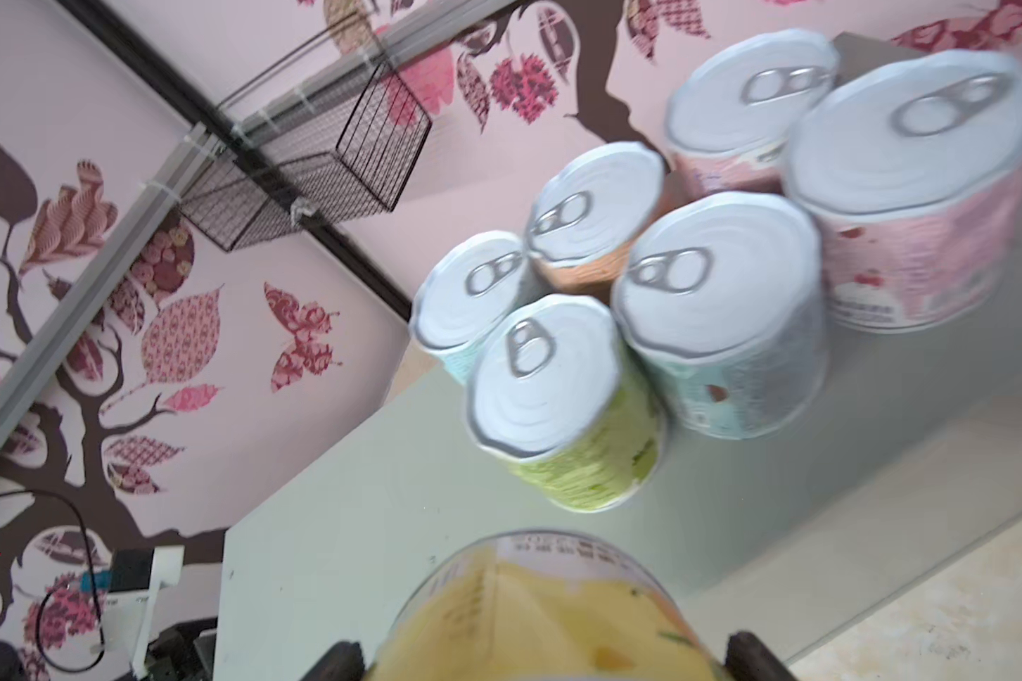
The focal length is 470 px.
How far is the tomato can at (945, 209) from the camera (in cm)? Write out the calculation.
Physical span ~ 9.1 cm
Edges: (891, 65), (980, 302)
Apparent span = sqrt((980 - 891)**2 + (302 - 65)**2) = 253 px
Distance = focal length * physical span / apparent span = 470 * 9.1 / 253 = 16.9 cm
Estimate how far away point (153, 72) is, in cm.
65.3
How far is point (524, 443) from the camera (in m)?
0.187
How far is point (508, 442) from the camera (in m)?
0.190
